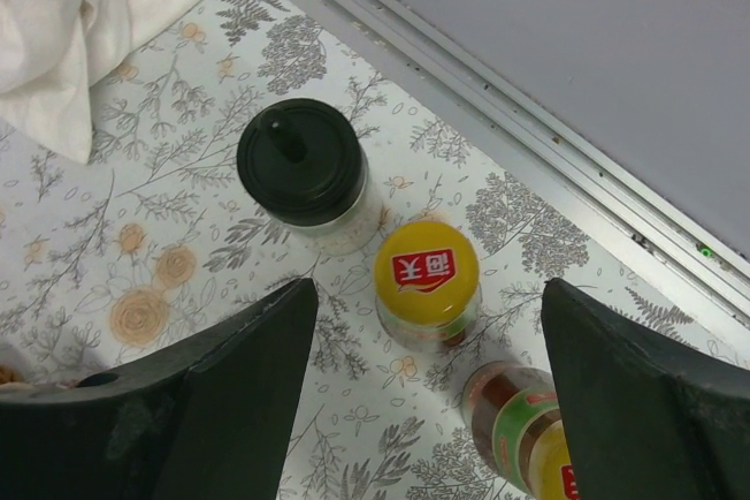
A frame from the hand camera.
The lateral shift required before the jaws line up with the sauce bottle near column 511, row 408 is 0.033 meters to the right.
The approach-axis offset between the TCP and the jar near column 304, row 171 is 0.096 meters.
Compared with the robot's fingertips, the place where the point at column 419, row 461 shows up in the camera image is lower.
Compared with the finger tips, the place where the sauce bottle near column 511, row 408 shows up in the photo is lower.
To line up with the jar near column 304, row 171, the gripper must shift left.
